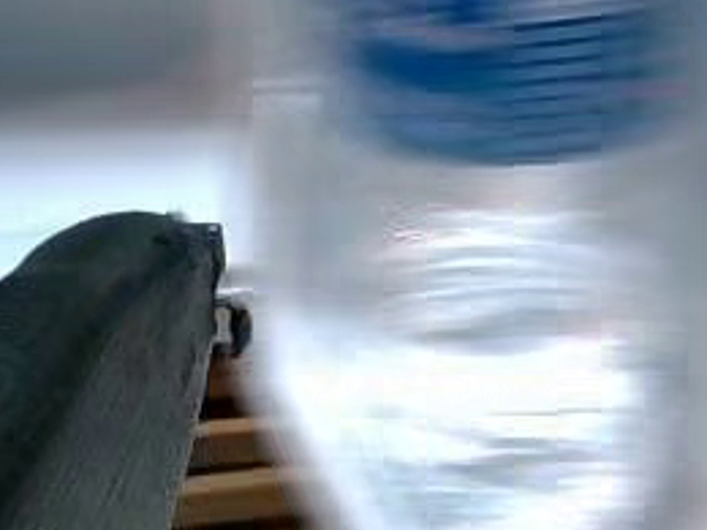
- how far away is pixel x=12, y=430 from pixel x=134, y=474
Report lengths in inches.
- About 0.7 in.
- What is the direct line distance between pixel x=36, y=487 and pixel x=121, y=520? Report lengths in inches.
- About 0.6 in.
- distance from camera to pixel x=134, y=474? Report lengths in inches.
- About 3.3 in.
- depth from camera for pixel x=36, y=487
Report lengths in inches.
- About 2.6 in.
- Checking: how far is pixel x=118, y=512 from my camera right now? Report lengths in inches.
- About 3.2 in.
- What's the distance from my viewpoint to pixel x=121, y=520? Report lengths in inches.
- About 3.2 in.
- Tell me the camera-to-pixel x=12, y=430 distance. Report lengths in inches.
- About 2.6 in.
